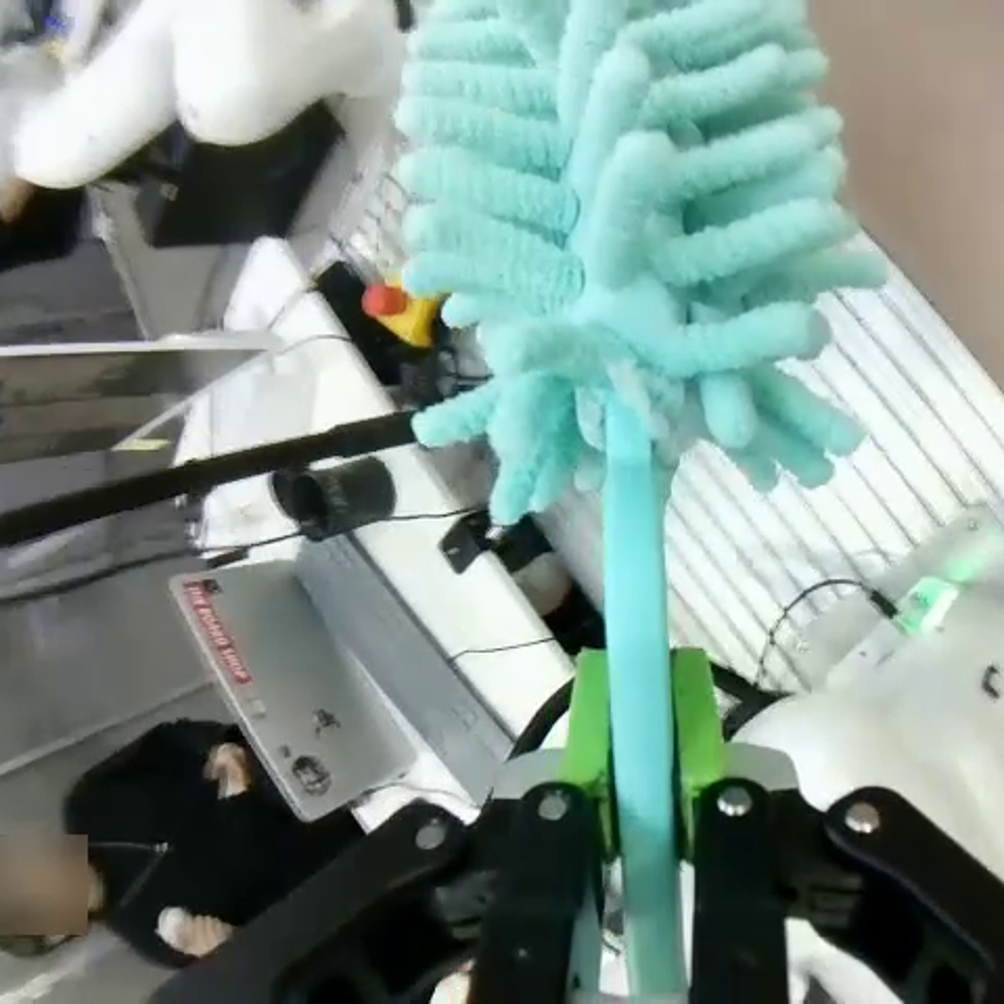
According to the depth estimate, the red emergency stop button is 82.6 cm from the camera.
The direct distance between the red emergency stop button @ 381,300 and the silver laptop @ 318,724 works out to 51.8 cm.
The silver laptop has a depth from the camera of 86.4 cm.
